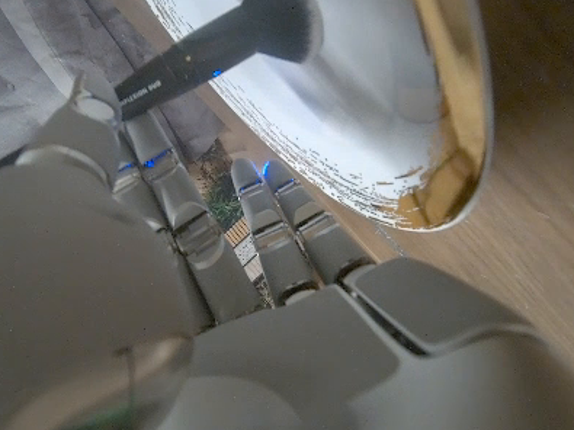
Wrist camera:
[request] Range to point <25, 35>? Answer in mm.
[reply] 458mm or so.
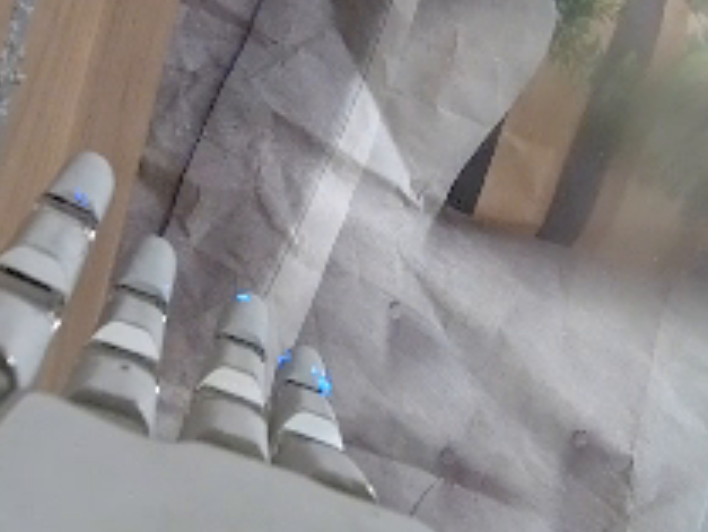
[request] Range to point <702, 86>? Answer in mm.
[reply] 544mm or so.
